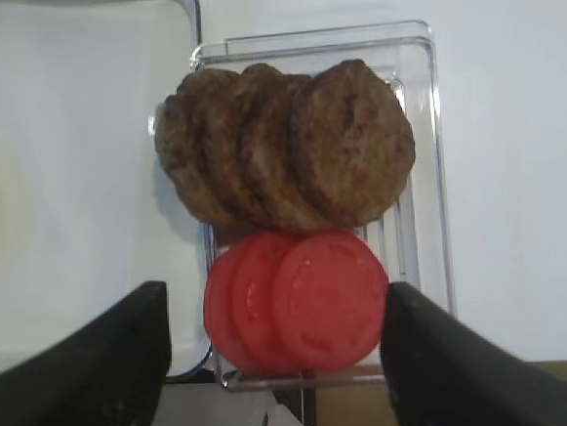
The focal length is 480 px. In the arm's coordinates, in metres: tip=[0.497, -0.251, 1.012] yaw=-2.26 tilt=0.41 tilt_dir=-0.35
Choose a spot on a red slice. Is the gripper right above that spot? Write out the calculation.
Red slice: at (269, 246)
Going straight down, the gripper lands at: (311, 264)
Error right in the picture ≈ -0.024 m
Error up in the picture ≈ 0.010 m
Picture right, in the arm's axes = (cos(yaw), sin(yaw)) = (cos(-2.26), sin(-2.26)) = (-0.636, -0.772)
Picture up, in the arm's axes = (-sin(yaw), cos(yaw)) = (0.772, -0.636)
Move = error right × picture right + error up × picture up = -0.024 × (-0.636, -0.772) + 0.010 × (0.772, -0.636) = (0.023, 0.012) m
Target = tip + move = (0.497, -0.251) + (0.023, 0.012) = (0.520, -0.239) m
Length of the move = √(0.023² + 0.012²) = 0.026 m
Lined up (within 0.02 m)? 0.026 ≥ 0.02, so no
